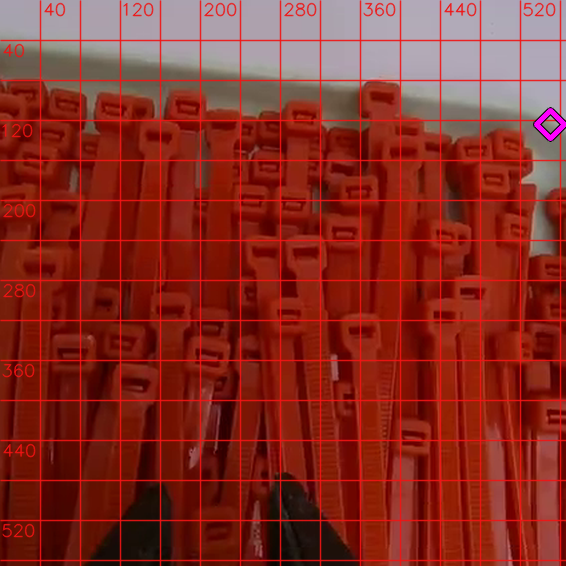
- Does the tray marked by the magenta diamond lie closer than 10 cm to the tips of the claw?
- No.
